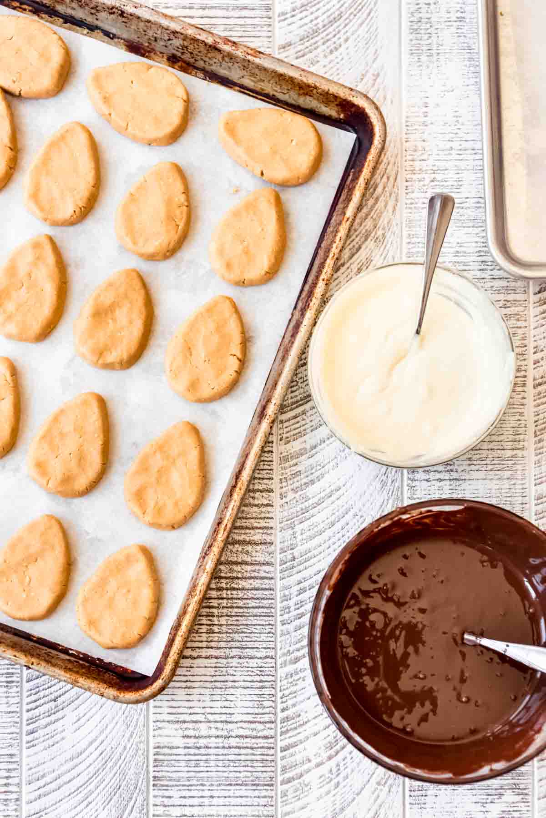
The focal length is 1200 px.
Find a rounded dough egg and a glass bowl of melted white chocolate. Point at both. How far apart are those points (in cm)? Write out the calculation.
Rounded dough egg: at (168, 478), depth ≈ 74.5 cm
Glass bowl of melted white chocolate: at (410, 368), depth ≈ 71.6 cm
Gap in the image plane ≈ 16.1 cm
Depth gap = 74.5 − 71.6 = 2.9 cm
Total distance = √(gap in the image plane² + depth gap²) = √(16.1² + 2.9²) = 16.4 cm
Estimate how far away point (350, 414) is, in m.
0.726
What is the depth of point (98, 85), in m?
0.750
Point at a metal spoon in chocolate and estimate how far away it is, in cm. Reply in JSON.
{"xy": [433, 242], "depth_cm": 66.5}
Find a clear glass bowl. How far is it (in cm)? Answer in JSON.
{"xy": [463, 303], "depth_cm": 72.9}
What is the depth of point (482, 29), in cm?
74.9
